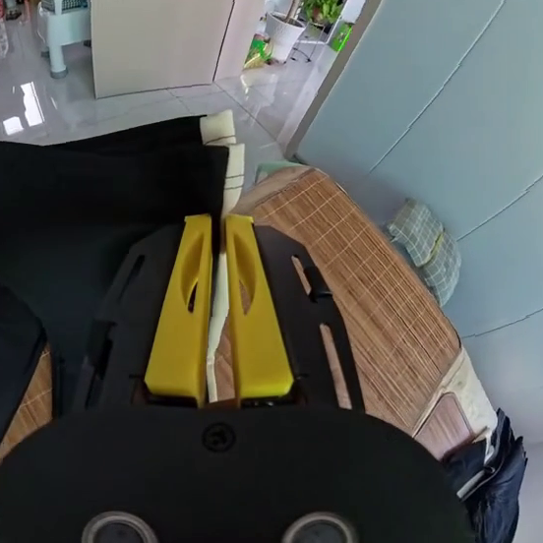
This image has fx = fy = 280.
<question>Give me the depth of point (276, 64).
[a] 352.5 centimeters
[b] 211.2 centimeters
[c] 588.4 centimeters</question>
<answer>b</answer>
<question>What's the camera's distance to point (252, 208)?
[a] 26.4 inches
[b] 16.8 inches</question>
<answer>a</answer>
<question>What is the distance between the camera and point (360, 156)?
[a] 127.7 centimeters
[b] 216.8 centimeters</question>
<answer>a</answer>
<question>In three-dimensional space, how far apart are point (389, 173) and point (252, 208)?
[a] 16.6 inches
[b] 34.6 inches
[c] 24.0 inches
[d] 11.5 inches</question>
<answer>b</answer>
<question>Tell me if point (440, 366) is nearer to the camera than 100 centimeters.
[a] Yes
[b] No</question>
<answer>a</answer>
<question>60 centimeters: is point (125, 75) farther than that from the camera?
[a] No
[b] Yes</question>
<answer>b</answer>
